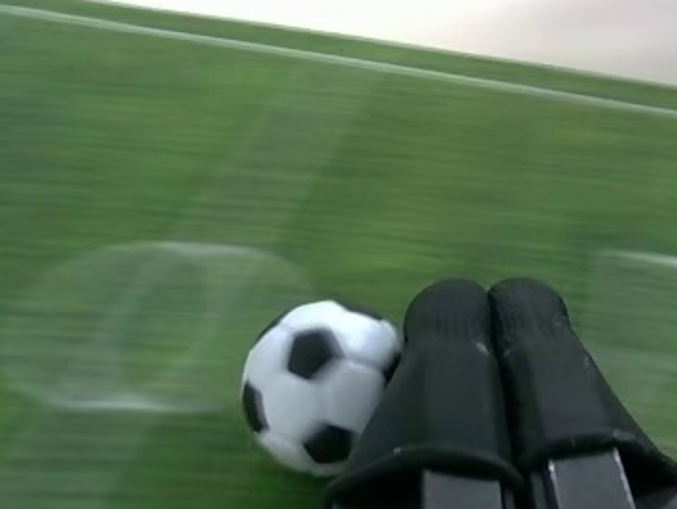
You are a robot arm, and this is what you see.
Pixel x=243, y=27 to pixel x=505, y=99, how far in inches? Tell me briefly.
Measured point to point, pixel x=243, y=27 and pixel x=505, y=99 are 2.8 in apart.
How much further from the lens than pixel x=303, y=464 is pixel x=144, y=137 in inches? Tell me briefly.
Pixel x=144, y=137 is farther from the camera than pixel x=303, y=464 by 3.1 in.
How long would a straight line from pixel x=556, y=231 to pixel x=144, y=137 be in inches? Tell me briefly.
In the real scene, pixel x=556, y=231 and pixel x=144, y=137 are separated by 3.7 in, point to point.
